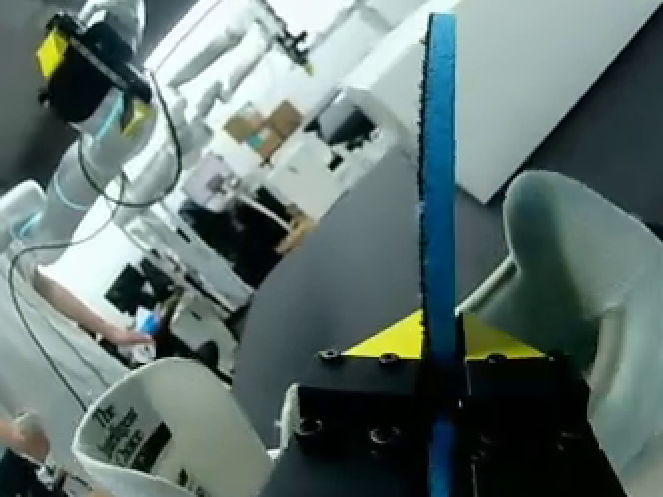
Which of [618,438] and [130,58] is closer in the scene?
[618,438]

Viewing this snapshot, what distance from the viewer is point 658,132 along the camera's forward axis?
209 millimetres

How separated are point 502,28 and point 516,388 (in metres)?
0.31

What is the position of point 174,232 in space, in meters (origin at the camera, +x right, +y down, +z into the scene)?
(-0.836, -0.051, 2.143)

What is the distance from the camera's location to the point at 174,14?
13.970 feet

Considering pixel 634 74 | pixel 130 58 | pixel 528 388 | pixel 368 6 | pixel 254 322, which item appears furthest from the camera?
pixel 368 6

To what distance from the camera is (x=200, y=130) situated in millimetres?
1911

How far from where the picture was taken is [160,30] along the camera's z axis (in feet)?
14.21

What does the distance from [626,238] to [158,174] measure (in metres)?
1.93

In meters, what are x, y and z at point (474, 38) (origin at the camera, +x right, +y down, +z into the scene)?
(0.107, -0.163, 0.286)

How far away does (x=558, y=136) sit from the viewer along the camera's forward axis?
12.17 inches

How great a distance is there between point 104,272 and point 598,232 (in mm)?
5892

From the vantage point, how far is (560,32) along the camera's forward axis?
0.29 metres

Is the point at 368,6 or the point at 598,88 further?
the point at 368,6

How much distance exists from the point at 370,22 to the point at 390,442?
4229 mm

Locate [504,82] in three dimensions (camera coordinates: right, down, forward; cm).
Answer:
(13.7, -13.4, 30.3)

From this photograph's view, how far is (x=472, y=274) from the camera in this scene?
0.976 feet

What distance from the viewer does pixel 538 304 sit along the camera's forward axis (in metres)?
0.12

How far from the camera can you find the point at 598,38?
291 millimetres

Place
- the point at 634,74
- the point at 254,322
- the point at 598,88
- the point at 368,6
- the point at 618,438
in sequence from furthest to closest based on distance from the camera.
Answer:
the point at 368,6
the point at 254,322
the point at 598,88
the point at 634,74
the point at 618,438

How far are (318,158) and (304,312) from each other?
341.3cm

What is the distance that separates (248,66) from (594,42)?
2.26m

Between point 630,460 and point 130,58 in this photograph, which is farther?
point 130,58
